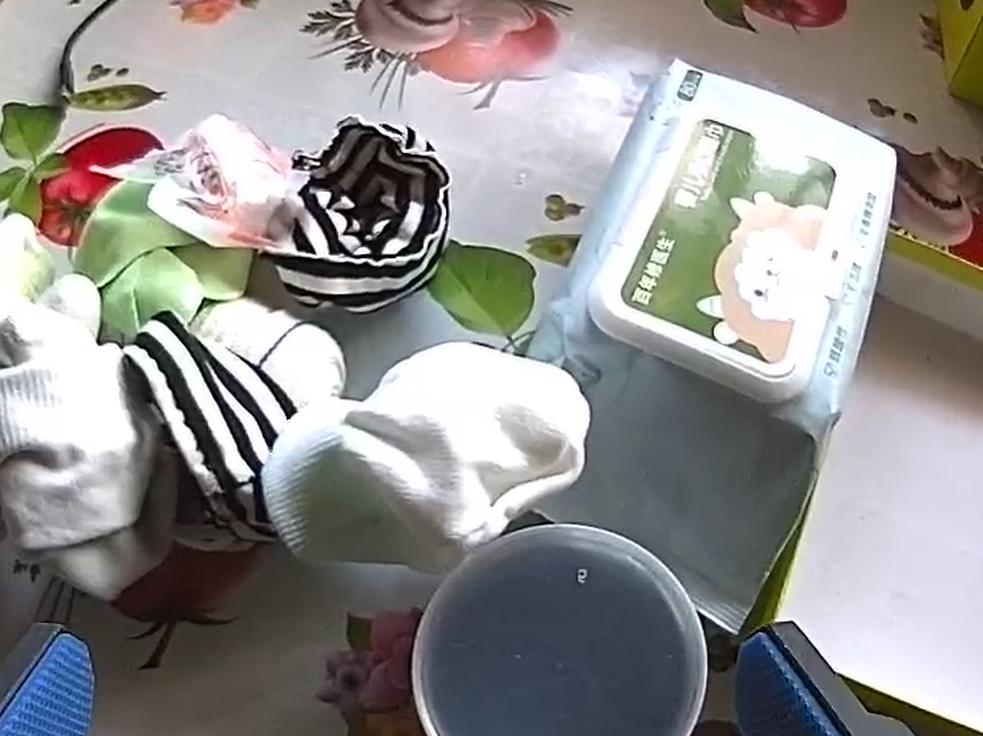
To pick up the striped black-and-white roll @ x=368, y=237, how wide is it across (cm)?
5.1
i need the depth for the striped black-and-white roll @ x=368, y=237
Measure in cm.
27.5
